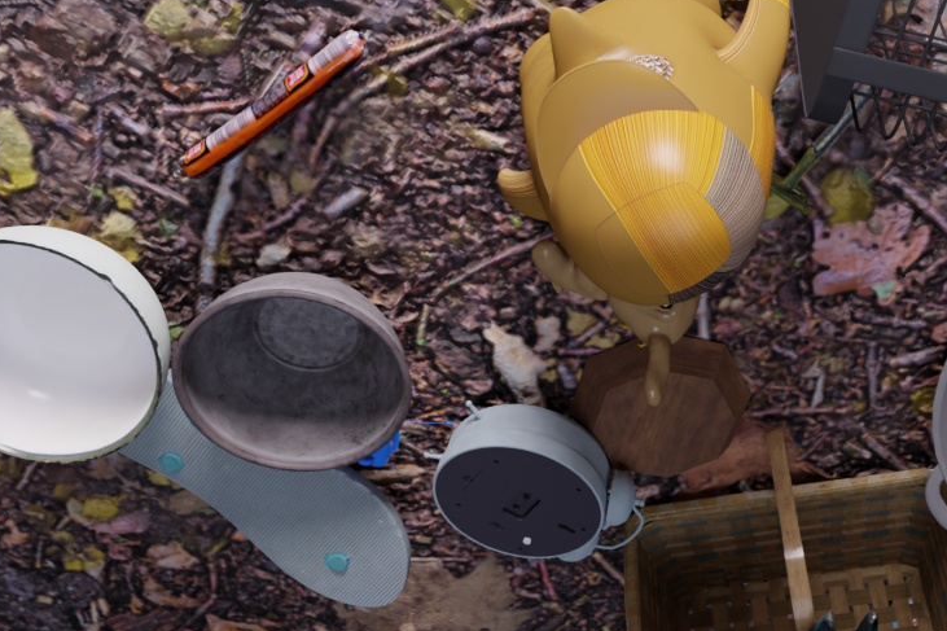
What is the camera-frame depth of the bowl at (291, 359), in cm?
76.7
